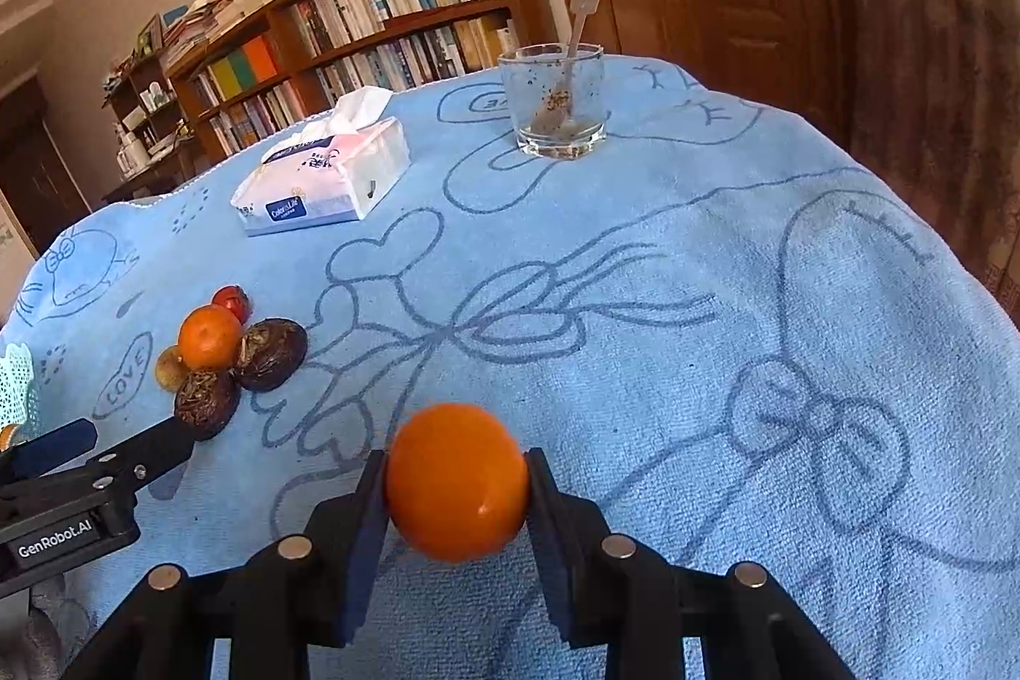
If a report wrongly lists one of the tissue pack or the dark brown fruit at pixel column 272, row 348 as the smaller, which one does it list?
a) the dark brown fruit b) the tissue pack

b)

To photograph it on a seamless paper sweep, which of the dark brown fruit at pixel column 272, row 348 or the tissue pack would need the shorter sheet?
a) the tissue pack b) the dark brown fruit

b)

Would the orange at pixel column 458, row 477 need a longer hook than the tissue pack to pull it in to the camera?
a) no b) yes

a)

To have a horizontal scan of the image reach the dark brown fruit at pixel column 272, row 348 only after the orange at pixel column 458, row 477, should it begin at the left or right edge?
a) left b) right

b)

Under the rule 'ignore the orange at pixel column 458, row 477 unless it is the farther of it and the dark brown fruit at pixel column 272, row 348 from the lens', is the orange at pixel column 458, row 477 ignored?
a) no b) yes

b)

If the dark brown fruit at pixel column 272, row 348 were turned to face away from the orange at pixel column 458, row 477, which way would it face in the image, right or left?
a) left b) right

a)

